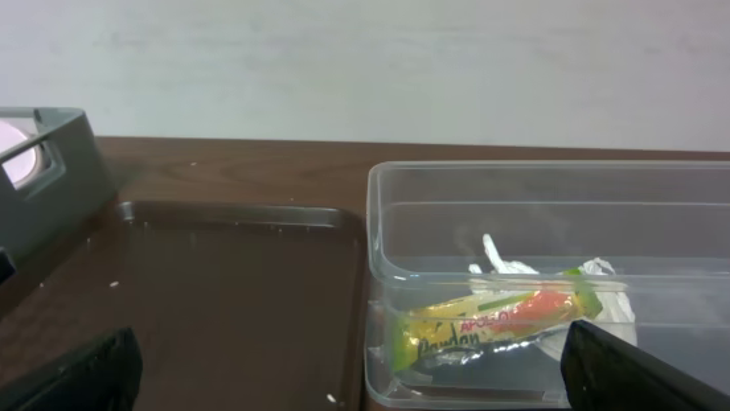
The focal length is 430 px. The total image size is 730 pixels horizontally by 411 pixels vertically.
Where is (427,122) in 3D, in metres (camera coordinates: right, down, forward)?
(0.087, -0.117, 0.609)

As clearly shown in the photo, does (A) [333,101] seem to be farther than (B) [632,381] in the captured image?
Yes

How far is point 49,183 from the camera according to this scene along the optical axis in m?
0.400

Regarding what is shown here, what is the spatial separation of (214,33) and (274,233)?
318 mm

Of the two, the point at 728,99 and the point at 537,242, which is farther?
the point at 728,99

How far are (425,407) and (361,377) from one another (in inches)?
1.74

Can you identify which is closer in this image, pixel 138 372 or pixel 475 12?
pixel 138 372

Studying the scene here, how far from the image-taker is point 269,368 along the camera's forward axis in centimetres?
28.8

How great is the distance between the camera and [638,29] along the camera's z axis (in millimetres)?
529

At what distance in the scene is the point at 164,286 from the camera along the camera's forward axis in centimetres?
35.5

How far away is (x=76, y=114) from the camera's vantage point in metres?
0.450

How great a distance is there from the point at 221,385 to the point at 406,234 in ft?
0.575

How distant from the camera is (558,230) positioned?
1.161ft

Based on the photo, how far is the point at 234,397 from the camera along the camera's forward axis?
267 millimetres

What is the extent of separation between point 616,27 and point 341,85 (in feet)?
1.133

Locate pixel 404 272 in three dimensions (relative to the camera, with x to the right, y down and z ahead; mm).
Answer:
(19, 34, 216)

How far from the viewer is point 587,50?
546mm

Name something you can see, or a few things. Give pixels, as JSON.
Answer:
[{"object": "clear tub", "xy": [385, 233]}]
